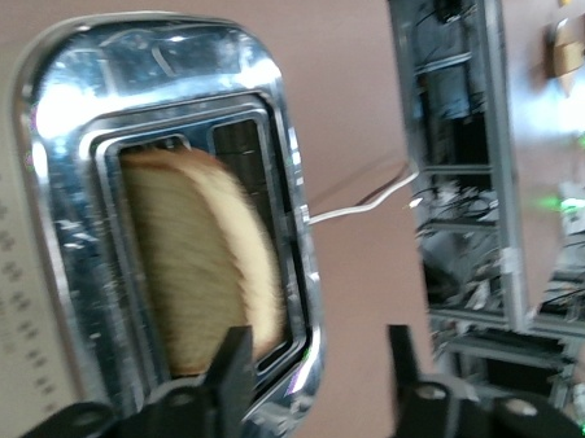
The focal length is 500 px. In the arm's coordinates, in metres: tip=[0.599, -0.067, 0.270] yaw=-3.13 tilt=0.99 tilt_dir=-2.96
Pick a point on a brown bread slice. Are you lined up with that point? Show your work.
Brown bread slice: pixel (201, 258)
Going straight down, the gripper lands at: (149, 312)
Offset right in the picture ~ 0.012 m
Offset up in the picture ~ 0.023 m
Picture right, in the arm's axes = (cos(yaw), sin(yaw)) = (cos(-3.13), sin(-3.13)) = (-1.000, -0.012)
Picture up, in the arm's axes = (-sin(yaw), cos(yaw)) = (0.012, -1.000)
Move = offset right * picture right + offset up * picture up = 0.012 * (-1.000, -0.012) + 0.023 * (0.012, -1.000) = (-0.012, -0.023) m
Goal = tip + move = (0.599, -0.067) + (-0.012, -0.023) = (0.587, -0.090) m
Distance to move = sqrt((-0.012)**2 + (-0.023)**2) = 0.026 m
Lined up (within 0.02 m)? 0.026 >= 0.02, so no
